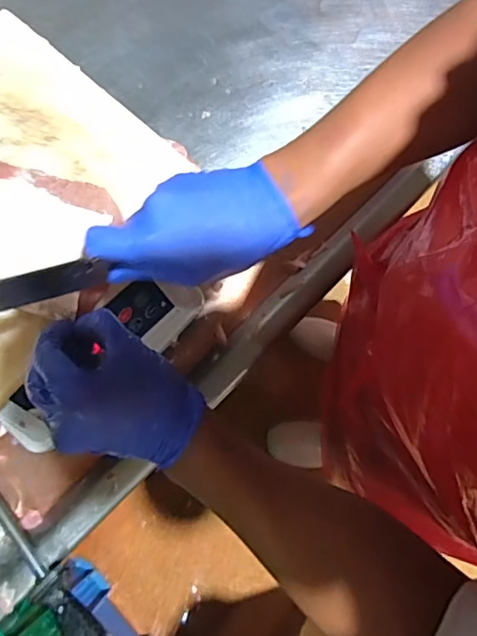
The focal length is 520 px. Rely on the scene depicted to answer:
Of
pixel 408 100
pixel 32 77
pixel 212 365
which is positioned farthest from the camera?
pixel 212 365

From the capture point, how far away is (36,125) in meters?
0.469

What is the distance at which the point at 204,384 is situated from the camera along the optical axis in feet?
1.908

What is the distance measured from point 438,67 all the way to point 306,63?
15.72 inches

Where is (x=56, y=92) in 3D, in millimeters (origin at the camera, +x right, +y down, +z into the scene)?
(-174, -220, 472)

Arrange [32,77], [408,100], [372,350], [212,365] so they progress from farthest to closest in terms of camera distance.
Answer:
[212,365] → [32,77] → [372,350] → [408,100]

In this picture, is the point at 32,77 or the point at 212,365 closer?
the point at 32,77

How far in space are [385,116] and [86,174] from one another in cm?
26.8

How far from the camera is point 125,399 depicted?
348 mm

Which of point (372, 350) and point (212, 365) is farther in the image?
point (212, 365)

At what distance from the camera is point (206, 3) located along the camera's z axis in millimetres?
698

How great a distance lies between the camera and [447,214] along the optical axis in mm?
282

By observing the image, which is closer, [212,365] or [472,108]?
[472,108]

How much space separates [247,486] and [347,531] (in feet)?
0.229

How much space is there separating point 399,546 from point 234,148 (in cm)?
48.1

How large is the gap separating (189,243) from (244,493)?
6.86 inches

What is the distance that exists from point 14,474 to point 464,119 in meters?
0.552

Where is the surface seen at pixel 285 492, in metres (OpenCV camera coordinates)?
(0.032, 0.111, 0.378)

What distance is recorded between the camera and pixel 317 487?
1.256 ft

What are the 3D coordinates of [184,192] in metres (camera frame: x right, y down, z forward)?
(-0.035, -0.086, 0.334)

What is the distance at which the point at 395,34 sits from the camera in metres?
0.680

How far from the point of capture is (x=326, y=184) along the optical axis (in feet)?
1.127

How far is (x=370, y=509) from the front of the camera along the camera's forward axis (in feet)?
1.247
